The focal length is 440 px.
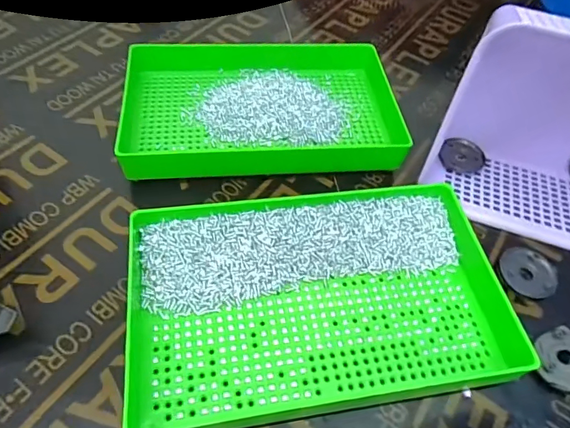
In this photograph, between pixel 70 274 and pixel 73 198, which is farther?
pixel 73 198

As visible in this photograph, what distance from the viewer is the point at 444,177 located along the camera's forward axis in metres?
0.401

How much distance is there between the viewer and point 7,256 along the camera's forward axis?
328mm

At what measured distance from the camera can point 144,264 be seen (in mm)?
309

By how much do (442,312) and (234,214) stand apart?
16.4cm

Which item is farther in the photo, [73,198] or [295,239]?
[73,198]

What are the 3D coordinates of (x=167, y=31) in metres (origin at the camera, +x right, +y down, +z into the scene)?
(-0.133, -0.207, 0.502)

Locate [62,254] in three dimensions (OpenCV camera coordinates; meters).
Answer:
(-0.166, 0.030, 0.330)

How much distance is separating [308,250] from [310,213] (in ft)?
0.097

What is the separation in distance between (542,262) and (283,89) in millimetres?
267

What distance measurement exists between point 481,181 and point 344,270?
0.565 feet

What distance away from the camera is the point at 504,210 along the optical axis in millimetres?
381

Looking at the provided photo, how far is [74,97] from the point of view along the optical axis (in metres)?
0.432

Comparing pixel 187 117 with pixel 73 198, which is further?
pixel 187 117

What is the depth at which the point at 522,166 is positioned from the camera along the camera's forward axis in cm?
41.5

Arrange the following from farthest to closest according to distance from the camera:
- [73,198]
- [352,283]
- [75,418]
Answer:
[73,198] > [352,283] > [75,418]

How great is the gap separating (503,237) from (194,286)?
0.256m

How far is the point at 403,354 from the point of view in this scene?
0.962 ft

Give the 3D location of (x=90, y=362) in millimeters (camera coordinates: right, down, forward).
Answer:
(-126, 96, 287)

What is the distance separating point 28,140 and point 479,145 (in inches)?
16.15

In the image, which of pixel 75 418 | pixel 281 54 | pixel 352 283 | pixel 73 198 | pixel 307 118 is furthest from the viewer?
pixel 281 54

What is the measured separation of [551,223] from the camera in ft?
1.234

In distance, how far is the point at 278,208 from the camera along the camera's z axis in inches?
13.01
